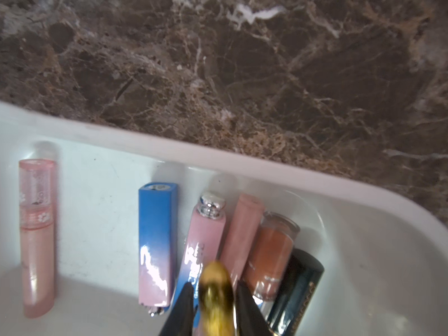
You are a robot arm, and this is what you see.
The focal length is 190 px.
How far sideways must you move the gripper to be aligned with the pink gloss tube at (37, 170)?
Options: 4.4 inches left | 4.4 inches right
4.4 inches left
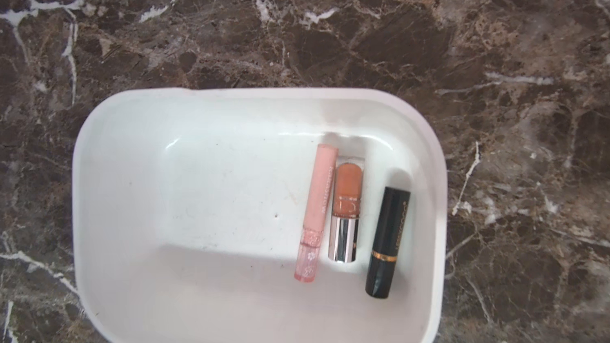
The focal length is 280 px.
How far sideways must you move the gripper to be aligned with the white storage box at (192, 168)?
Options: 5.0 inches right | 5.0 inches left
5.0 inches left
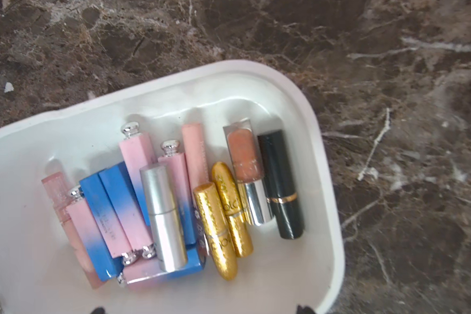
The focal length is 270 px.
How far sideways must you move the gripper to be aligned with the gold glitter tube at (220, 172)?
0.6 inches right
